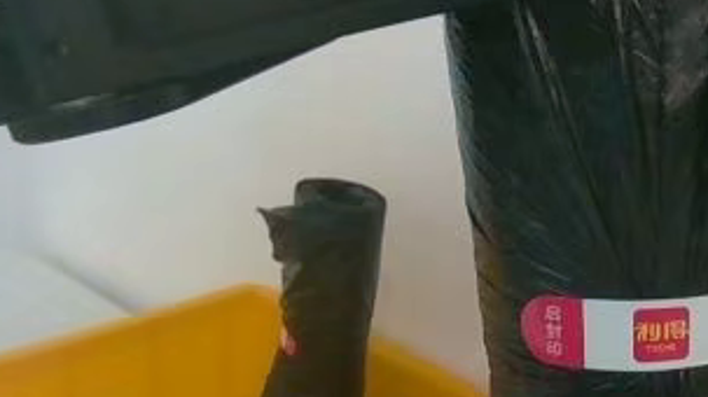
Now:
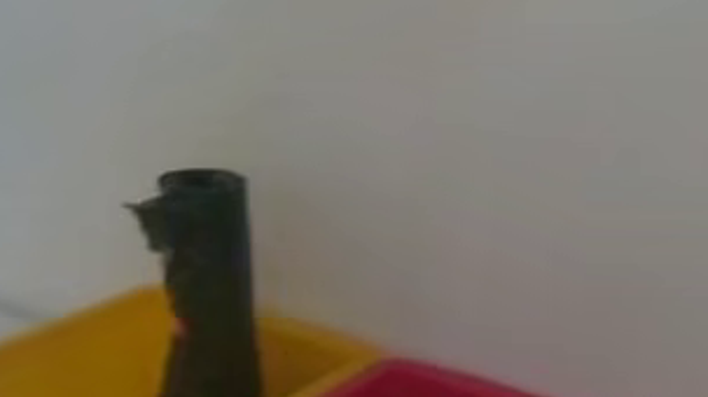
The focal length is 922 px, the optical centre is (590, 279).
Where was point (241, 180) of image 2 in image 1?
[381, 201]
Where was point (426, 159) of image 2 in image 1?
hidden
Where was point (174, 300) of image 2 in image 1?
[289, 315]
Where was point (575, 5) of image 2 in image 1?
out of view
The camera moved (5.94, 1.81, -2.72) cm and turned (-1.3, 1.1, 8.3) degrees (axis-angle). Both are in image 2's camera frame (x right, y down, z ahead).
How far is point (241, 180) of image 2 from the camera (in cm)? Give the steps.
Same point in image 1: (381, 201)
Lens distortion: small
Corrected for the turn = (381, 201) rotated by (1.3, -1.1, -8.3) degrees = (351, 212)
Shift in x = 351 - 241 = 110 px
Pixels from centre = 351 - 590 = -239 px
Depth = (focal length * move right - pixels from centre * move ahead) / shift = (922 * 5.94 - (-239) * (-2.72)) / 110 = (5476.68 - 650.08) / 110 = 4826.6 / 110 = 43.9 cm
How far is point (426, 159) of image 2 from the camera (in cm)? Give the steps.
Same point in image 1: hidden, so can't triangulate
Depth ~ 44.7 cm
